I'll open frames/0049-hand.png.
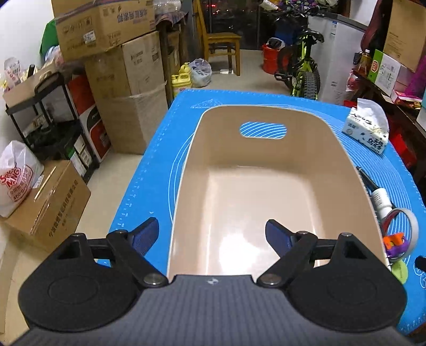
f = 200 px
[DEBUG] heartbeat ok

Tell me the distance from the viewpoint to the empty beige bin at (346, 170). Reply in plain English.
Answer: In camera coordinates, the empty beige bin at (346, 170) has a depth of 21.9 cm.
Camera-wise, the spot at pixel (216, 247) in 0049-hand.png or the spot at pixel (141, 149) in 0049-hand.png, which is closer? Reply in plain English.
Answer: The nearer to the camera, of the spot at pixel (216, 247) in 0049-hand.png and the spot at pixel (141, 149) in 0049-hand.png, is the spot at pixel (216, 247) in 0049-hand.png.
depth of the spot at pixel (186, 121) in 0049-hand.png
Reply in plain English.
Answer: The depth of the spot at pixel (186, 121) in 0049-hand.png is 47.5 cm.
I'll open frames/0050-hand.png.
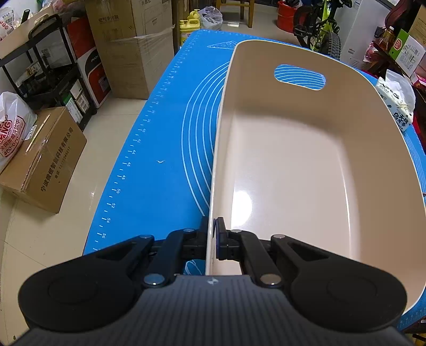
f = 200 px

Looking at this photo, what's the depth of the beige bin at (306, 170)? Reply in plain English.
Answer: Seen from the camera, the beige bin at (306, 170) lies at a depth of 25.0 cm.
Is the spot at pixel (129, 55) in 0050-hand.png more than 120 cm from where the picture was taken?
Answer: No
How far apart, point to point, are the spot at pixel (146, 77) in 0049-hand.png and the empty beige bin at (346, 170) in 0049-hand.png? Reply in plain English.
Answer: A straight line from the spot at pixel (146, 77) in 0049-hand.png to the empty beige bin at (346, 170) in 0049-hand.png would be 96.4 cm long.
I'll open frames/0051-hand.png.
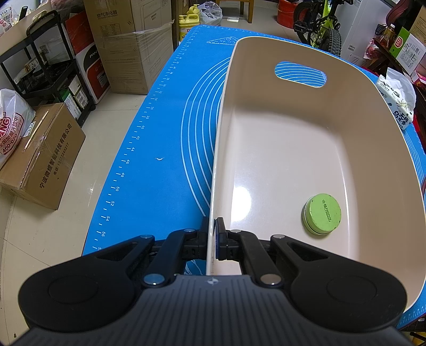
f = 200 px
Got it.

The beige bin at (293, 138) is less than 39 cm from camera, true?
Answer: Yes
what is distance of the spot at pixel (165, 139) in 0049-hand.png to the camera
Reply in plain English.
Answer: Looking through the camera, the spot at pixel (165, 139) in 0049-hand.png is about 42.9 cm away.
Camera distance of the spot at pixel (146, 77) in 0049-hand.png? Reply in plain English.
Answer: The distance from the camera to the spot at pixel (146, 77) in 0049-hand.png is 87.6 cm.
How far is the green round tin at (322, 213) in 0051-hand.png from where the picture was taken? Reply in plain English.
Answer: The picture puts the green round tin at (322, 213) in 0051-hand.png at a depth of 20.2 cm.
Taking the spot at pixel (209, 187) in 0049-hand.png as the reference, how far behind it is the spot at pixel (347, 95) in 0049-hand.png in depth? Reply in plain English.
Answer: Subtracting the depth of the spot at pixel (209, 187) in 0049-hand.png from that of the spot at pixel (347, 95) in 0049-hand.png gives 80.3 cm.
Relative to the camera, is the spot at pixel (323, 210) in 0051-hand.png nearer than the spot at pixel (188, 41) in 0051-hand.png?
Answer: Yes
